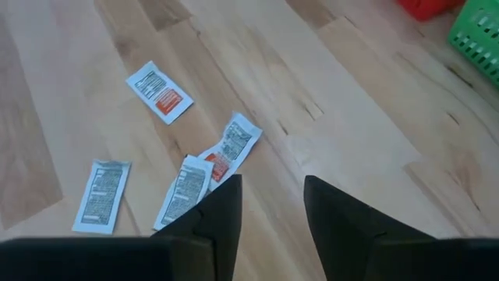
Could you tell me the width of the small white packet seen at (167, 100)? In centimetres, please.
3.0
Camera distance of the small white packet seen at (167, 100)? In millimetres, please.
226
